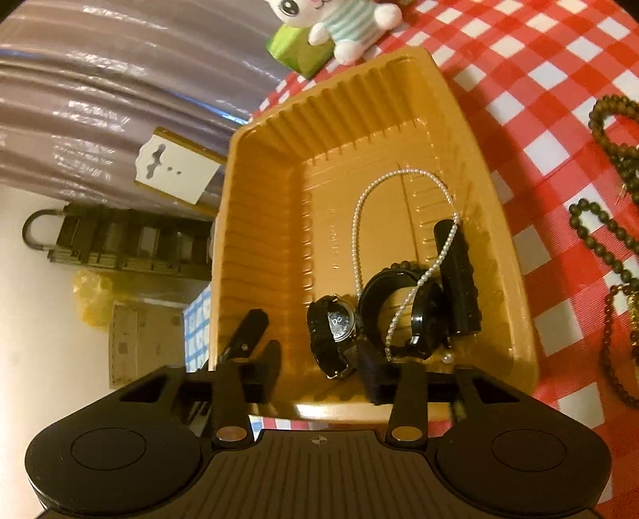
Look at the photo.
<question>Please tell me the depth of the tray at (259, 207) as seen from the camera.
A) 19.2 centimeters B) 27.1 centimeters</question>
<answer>B</answer>
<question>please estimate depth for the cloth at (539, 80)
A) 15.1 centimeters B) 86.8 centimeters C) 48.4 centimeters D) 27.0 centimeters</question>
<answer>A</answer>
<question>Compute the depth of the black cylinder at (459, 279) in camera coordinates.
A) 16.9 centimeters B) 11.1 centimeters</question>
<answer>A</answer>
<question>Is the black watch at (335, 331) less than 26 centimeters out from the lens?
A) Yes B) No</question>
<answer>A</answer>
